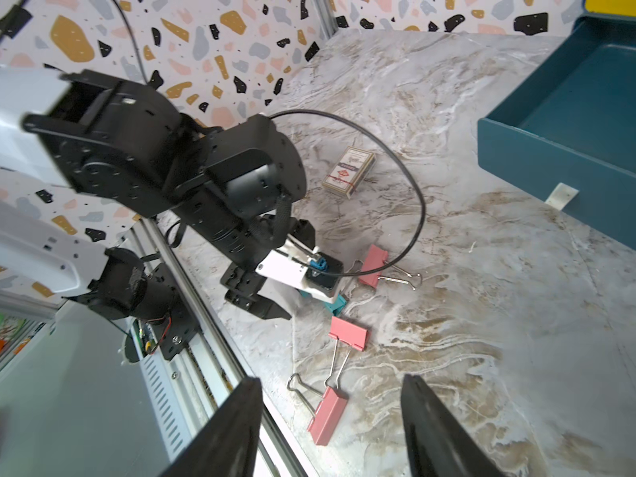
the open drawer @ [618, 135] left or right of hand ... right
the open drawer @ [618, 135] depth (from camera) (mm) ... 254
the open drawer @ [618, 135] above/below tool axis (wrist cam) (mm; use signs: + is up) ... +55
